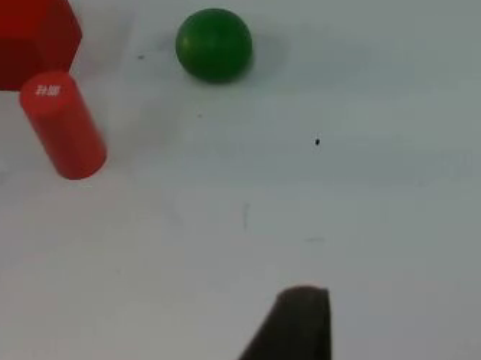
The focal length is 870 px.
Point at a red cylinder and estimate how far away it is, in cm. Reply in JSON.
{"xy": [54, 105], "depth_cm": 43.8}
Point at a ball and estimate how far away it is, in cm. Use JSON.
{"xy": [213, 38], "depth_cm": 49.8}
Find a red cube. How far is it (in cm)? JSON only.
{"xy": [15, 30], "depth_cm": 48.7}
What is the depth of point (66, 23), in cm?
52.8
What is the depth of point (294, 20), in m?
0.554
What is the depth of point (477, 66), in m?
0.523
